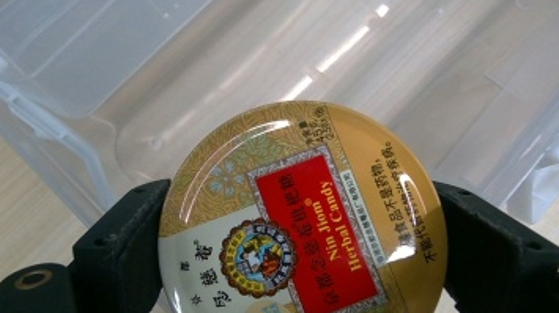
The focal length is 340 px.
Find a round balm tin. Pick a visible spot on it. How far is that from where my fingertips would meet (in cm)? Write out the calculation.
Where the fingertips would meet: pixel (295, 202), depth ≈ 11.4 cm
Round balm tin: pixel (304, 235), depth ≈ 7.8 cm
Ahead = object depth − fingertip depth = 7.8 − 11.4 = -3.6 cm
Right of the fingertips ≈ -0.1 cm
Down from the fingertips ≈ 0.5 cm
Straight-line distance = √(ahead² + right² + down²) = √((-3.6)² + (-0.1)² + 0.5²) = 3.6 cm
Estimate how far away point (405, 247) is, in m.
0.078
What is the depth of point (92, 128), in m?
0.235
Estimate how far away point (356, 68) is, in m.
0.236
